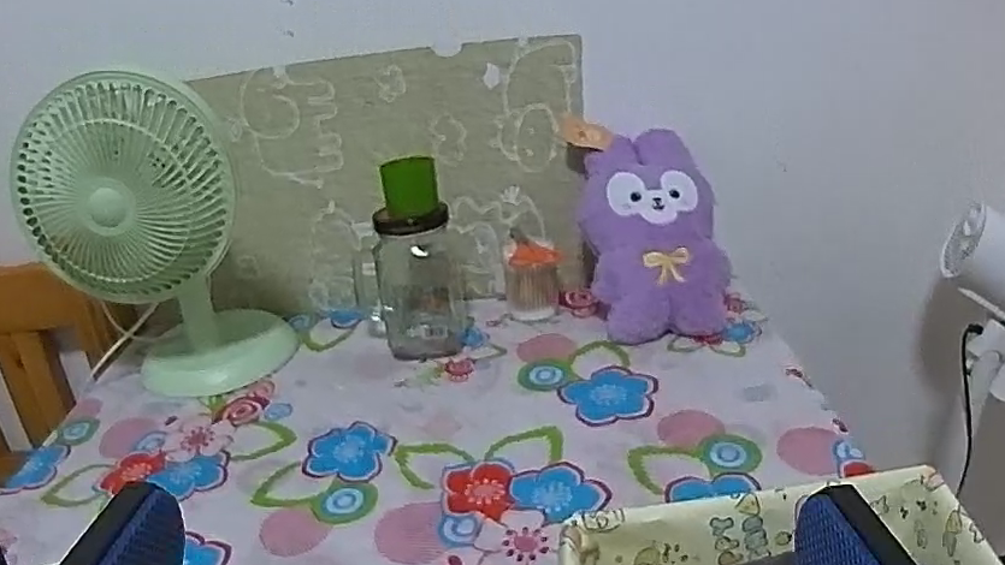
1. Which border of the frame, left or right, lies nearest the purple plush toy?
Right.
2. If I flick the purple plush toy sideways toward whichever left-or-right border of the image is farthest, does it go right or left?
Left.
